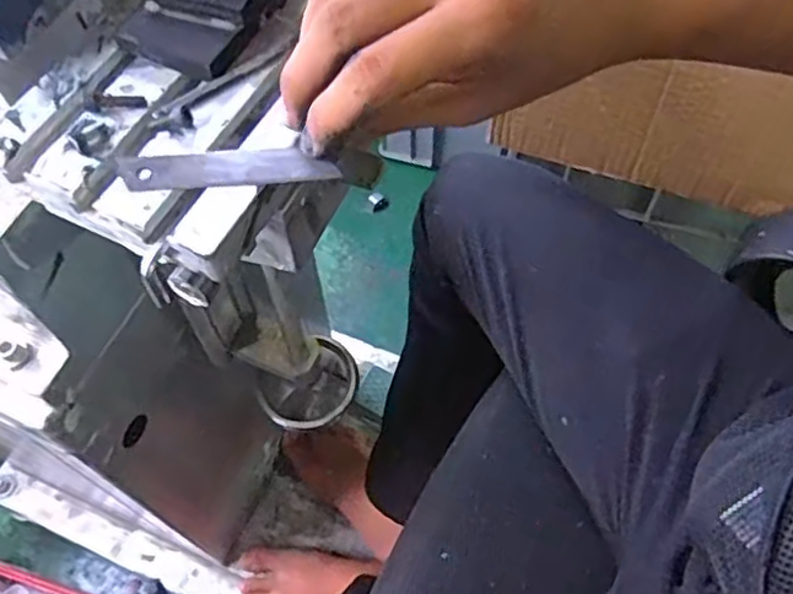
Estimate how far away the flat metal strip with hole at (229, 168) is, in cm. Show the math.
Endpoints: (117, 175), (332, 162)
True span ≈ 8.5 cm
Span in pixels = sqrt((332 - 117)^2 + (175 - 162)^2) = 215 px
Focal length ≈ 720 px
Distance from the camera = focal length * true span / span in pixels = 720 * 8.5 / 215 = 28.5 cm
